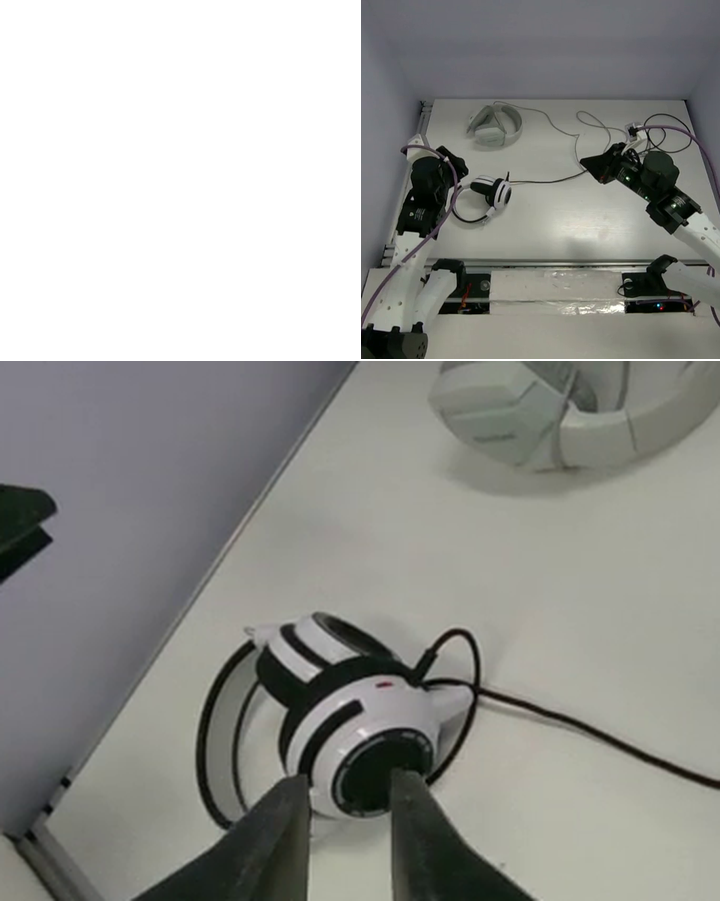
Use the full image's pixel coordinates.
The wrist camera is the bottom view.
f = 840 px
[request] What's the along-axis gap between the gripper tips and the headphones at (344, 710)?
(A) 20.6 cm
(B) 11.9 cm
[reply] A
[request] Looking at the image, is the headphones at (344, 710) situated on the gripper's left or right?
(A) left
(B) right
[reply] A
